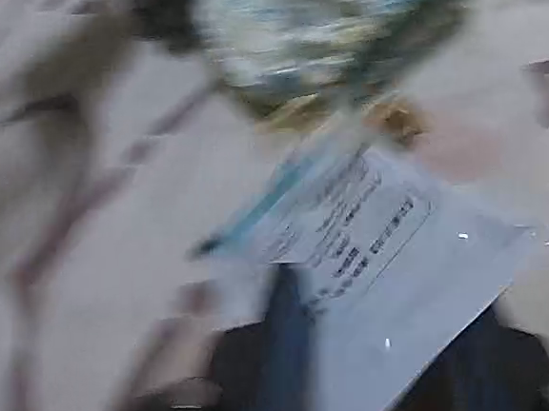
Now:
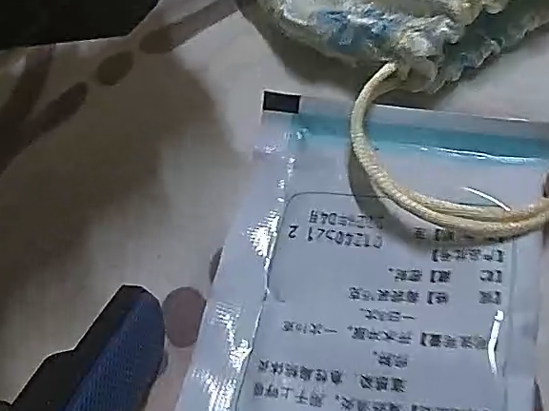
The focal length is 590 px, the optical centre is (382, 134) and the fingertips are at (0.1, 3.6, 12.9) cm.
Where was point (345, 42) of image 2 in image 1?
[280, 90]
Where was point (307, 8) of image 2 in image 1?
[251, 74]
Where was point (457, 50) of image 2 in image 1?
[364, 72]
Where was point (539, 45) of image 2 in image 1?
[436, 48]
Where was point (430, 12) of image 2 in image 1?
[332, 52]
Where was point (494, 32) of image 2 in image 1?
[395, 50]
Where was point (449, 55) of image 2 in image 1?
[356, 77]
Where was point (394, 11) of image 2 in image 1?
[306, 59]
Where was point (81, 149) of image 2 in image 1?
[120, 213]
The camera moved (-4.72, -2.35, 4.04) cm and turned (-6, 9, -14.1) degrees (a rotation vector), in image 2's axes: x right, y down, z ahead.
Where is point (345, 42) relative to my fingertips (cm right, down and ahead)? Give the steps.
Same point in image 1: (280, 90)
Lens distortion: small
With the camera's turn undone = (280, 90) rotated by (6, -9, 14.1) degrees = (202, -12)
Shift in x = 202 - 345 = -143 px
Pixels from centre = 202 - 382 = -180 px
Depth = (focal length × move right - pixels from centre × move ahead) / shift = (590 × (-4.72) - (-180) × 4.04) / (-143) = (-2784.8 - (-727.2)) / (-143) = -2057.6 / (-143) = 14.4 cm
Right of the camera = (x - centre x) × depth / focal length = (345 - 382) × 14.4 / 590 = -0.9 cm
Down from the camera = (y - centre y) × depth / focal length = (42 - 134) × 14.4 / 590 = -2.2 cm
Offset = (right, down, depth) - fingertips = (-0.9, -2.2, 14.4) - (0.1, 3.6, 12.9) = (-1.0, -5.8, 1.5) cm
Is that point where the fingertips would close? no
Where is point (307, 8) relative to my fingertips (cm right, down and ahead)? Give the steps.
Same point in image 1: (251, 74)
Lens distortion: small
With the camera's turn undone = (251, 74) rotated by (6, -9, 14.1) degrees = (175, -38)
Shift in x = 175 - 307 = -132 px
Pixels from centre = 175 - 382 = -207 px
Depth = (focal length × move right - pixels from centre × move ahead) / shift = (590 × (-4.72) - (-207) × 4.04) / (-132) = (-2784.8 - (-836.28)) / (-132) = -1948.52 / (-132) = 14.8 cm
Right of the camera = (x - centre x) × depth / focal length = (307 - 382) × 14.8 / 590 = -1.9 cm
Down from the camera = (y - centre y) × depth / focal length = (8 - 134) × 14.8 / 590 = -3.2 cm
Offset = (right, down, depth) - fingertips = (-1.9, -3.2, 14.8) - (0.1, 3.6, 12.9) = (-2.0, -6.8, 1.9) cm
Is that point where the fingertips would close? no
